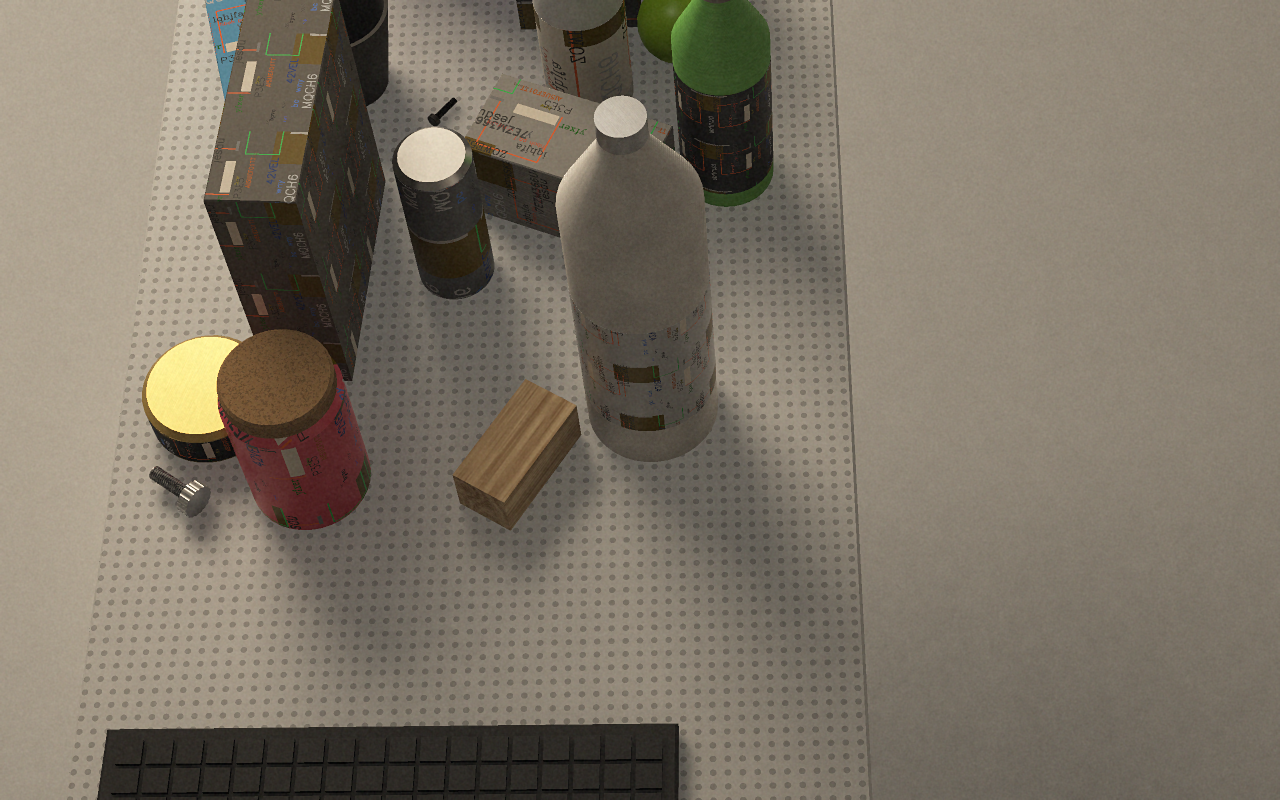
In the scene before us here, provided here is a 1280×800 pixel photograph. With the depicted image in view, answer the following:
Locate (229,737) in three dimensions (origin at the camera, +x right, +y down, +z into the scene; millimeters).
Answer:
(-255, 210, 1461)

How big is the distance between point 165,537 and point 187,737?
6.07 inches

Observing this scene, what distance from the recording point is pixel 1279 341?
8.067 ft

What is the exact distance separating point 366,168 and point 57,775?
921 mm

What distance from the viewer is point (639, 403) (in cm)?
149.8

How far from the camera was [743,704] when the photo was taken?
1465mm

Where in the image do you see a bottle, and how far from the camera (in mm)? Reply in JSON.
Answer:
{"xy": [639, 288], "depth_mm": 1388}

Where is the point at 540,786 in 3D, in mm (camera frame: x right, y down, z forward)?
(-61, 235, 1430)

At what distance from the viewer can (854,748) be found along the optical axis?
4.741 feet

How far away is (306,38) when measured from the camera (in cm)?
150.4

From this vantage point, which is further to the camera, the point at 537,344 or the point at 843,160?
the point at 843,160

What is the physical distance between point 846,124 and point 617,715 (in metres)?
1.307

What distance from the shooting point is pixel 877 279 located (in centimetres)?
253.2

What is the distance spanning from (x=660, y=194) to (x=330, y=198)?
0.909 feet

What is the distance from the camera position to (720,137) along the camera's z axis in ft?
5.250

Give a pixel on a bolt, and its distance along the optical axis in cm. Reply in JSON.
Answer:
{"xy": [441, 112], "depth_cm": 172.1}

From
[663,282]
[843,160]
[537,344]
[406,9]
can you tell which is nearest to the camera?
[663,282]

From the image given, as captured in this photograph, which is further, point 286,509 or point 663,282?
point 286,509

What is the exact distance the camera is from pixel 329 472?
1497mm
